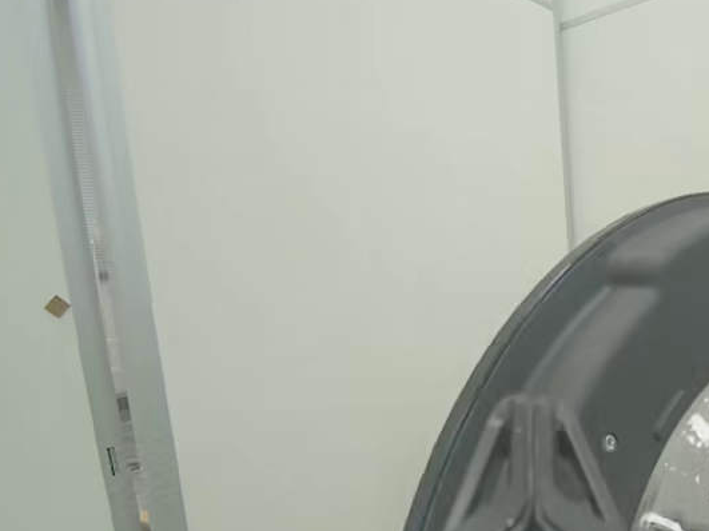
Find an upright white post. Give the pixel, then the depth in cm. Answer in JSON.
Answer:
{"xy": [108, 367], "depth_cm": 80.8}

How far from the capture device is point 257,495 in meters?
0.88

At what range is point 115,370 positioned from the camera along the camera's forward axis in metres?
0.81

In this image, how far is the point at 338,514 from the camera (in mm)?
945

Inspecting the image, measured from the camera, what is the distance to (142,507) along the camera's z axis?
810mm

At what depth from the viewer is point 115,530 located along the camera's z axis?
817 mm

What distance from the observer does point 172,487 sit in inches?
31.70
